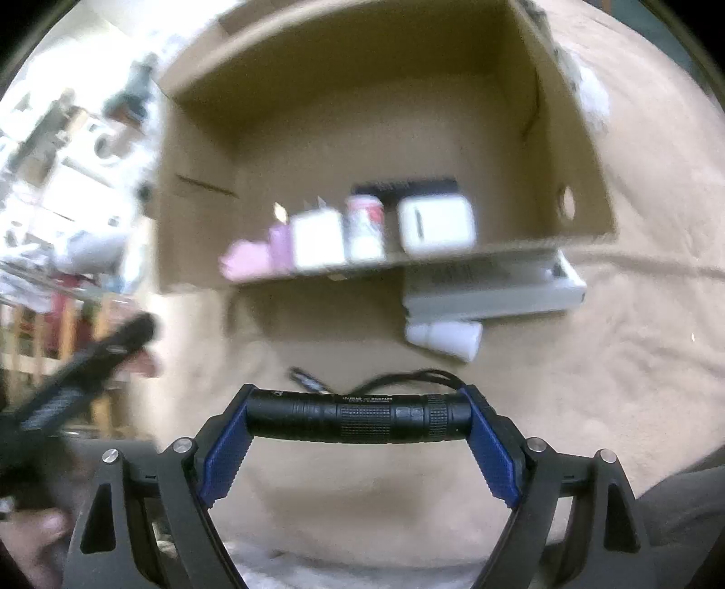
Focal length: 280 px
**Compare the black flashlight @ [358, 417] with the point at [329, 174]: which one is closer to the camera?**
black flashlight @ [358, 417]

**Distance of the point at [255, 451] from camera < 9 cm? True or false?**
false

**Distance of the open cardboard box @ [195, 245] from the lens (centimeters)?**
21.8

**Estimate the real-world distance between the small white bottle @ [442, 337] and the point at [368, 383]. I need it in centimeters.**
6.4

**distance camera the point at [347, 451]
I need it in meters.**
0.194

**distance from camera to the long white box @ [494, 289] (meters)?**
0.162

